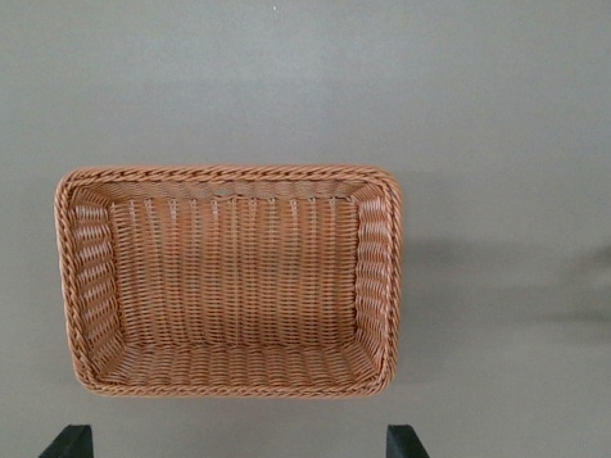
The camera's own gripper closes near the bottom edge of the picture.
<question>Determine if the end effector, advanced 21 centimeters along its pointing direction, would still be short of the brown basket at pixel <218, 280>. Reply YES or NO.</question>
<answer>YES</answer>
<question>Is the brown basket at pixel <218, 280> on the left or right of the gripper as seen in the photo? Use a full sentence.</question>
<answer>To bring the tool in line with the brown basket at pixel <218, 280>, nudge it left.</answer>
